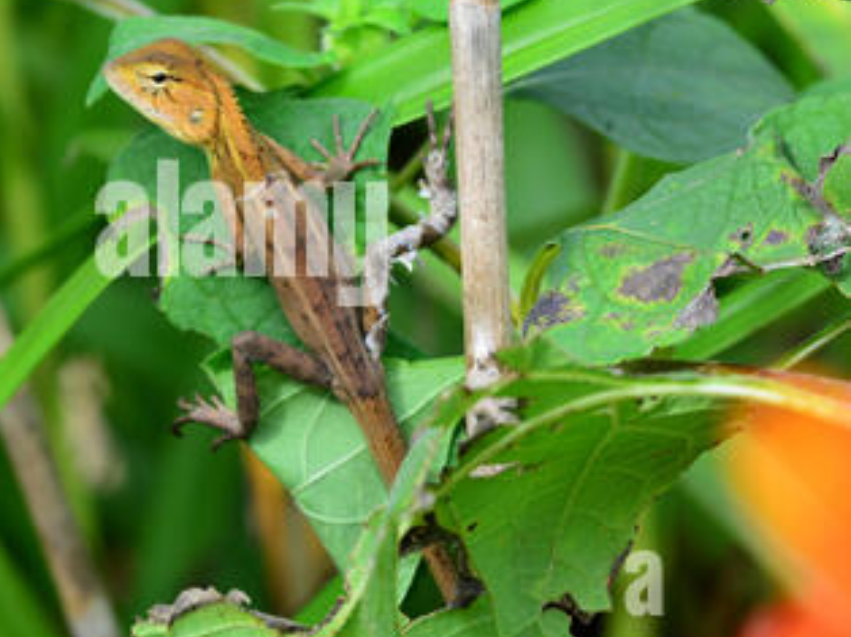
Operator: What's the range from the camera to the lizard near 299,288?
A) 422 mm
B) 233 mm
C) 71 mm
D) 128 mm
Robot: A
